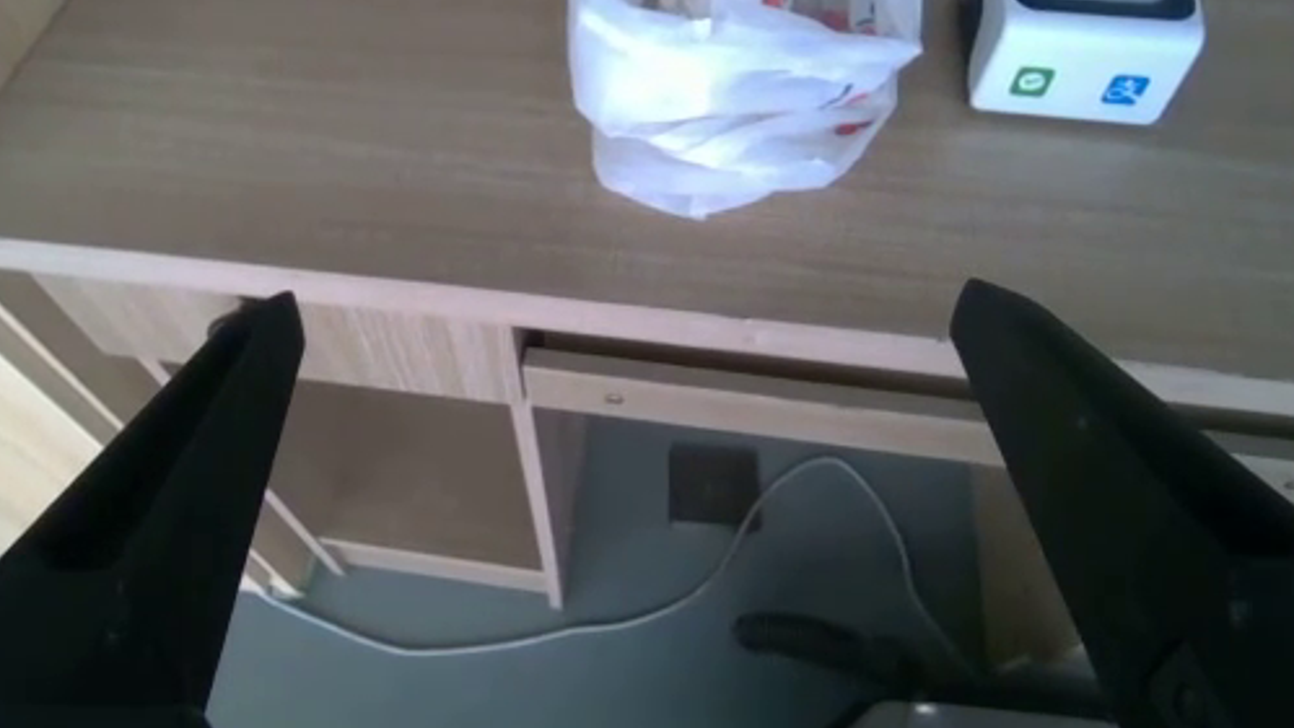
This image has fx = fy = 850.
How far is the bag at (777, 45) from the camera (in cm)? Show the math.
Real span ≈ 15.8 cm
Edges: (569, 45), (919, 45)
Span in the image = 919 − 569 = 350 px
Depth = focal length × real span ÷ span in the image = 850 × 15.8 ÷ 350 = 38.4 cm
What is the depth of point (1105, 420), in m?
0.094
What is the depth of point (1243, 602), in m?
0.075
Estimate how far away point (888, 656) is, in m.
0.960
